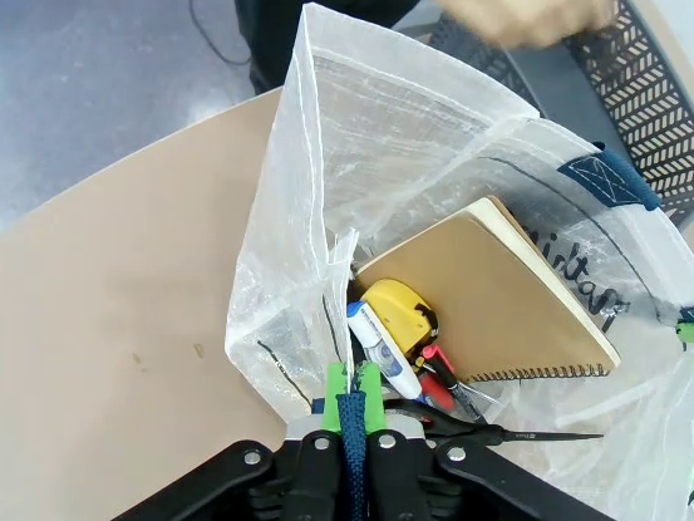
[request] For this image, determine the depth of the tan spiral notebook at pixel column 502, row 290.
[reply] Roughly 225 mm.
[request] Is the point at column 241, row 137 out past 200 mm from the camera?
[reply] yes
[request] Let me know the depth of the point at column 85, row 98.
[reply] About 1223 mm.
[request] Is the point at column 18, row 103 or is the point at column 601, row 285 the farther one from the camera?
[reply] I think the point at column 18, row 103.
[request] Range to the point at column 225, row 214?
[reply] It's about 397 mm away.
[request] How far is the point at column 603, row 111 from where the picture was taken?
[reply] Roughly 460 mm.
[request] Less than 200 mm from the camera: is that where the point at column 67, row 514 is?
[reply] no
